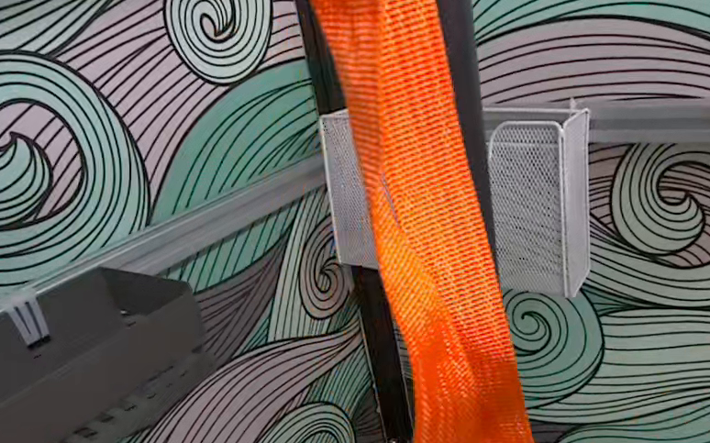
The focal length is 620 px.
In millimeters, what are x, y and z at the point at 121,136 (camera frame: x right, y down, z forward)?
(-191, -62, 568)

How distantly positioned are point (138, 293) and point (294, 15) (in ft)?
1.165

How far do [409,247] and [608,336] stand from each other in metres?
0.558

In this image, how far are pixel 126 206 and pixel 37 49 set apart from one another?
126 millimetres

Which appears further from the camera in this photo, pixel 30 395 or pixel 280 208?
pixel 280 208

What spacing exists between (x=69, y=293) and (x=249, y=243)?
21.2 cm

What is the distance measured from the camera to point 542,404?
72.6cm

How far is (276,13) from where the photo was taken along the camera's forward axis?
0.694 m

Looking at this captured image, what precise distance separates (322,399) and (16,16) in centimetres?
48.5

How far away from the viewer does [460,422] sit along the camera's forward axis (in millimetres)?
180

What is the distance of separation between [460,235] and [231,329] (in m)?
0.536

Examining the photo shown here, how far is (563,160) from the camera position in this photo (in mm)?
516

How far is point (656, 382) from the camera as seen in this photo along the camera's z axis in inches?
24.56

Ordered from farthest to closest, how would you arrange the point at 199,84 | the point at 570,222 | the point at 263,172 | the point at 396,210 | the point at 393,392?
the point at 393,392
the point at 263,172
the point at 199,84
the point at 570,222
the point at 396,210

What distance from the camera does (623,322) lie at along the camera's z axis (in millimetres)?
628

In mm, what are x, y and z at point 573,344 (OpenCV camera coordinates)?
(254, 134, 672)

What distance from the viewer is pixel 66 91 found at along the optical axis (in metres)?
0.534

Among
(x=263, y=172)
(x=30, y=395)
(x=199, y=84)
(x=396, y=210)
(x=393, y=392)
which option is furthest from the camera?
(x=393, y=392)

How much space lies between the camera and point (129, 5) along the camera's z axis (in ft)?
1.880

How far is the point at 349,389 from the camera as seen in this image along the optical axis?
32.17 inches

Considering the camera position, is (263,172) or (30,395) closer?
(30,395)

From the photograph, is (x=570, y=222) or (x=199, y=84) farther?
(x=199, y=84)

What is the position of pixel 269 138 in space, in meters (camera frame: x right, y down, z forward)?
(-0.085, -0.076, 0.688)
